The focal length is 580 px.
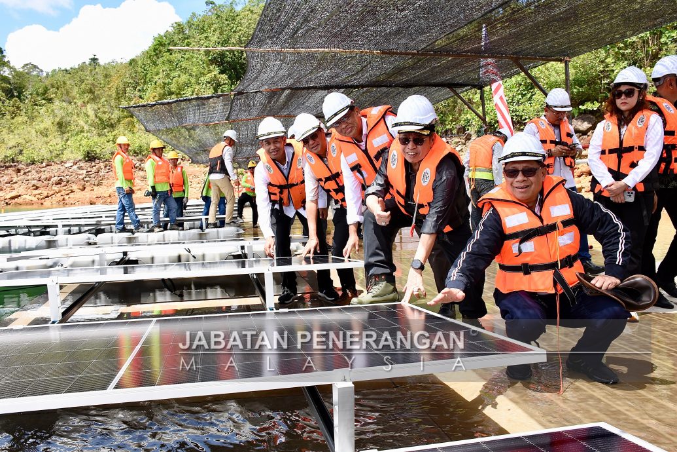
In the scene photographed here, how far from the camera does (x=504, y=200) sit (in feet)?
11.0

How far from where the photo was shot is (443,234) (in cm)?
425

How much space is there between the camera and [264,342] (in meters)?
2.55

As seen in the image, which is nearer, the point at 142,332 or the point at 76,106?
the point at 142,332

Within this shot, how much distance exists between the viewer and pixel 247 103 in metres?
10.8

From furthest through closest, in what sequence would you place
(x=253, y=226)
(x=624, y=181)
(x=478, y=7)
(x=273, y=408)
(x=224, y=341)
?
(x=253, y=226), (x=478, y=7), (x=624, y=181), (x=273, y=408), (x=224, y=341)

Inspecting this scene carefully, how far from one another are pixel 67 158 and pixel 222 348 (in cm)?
4598

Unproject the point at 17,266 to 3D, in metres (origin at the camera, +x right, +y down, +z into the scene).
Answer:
(-3.23, 0.41, 5.86)

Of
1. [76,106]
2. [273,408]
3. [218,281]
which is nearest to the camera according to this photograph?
[273,408]

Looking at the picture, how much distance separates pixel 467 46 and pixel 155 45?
56082mm

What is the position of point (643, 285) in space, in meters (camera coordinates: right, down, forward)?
(1.60, 0.31, 3.06)

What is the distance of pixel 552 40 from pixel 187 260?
513cm

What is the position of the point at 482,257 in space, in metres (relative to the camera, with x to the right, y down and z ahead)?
(0.81, 0.18, 3.29)

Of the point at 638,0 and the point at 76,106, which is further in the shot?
the point at 76,106

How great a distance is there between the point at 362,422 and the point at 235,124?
39.1 ft

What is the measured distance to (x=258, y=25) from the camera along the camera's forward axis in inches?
234

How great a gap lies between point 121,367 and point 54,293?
2.28 meters

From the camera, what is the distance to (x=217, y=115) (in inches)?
484

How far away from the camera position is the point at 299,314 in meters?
3.26

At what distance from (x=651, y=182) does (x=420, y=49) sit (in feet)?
10.9

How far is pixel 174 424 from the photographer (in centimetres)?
311

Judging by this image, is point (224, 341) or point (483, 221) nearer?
point (224, 341)

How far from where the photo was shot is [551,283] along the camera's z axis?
10.8 ft
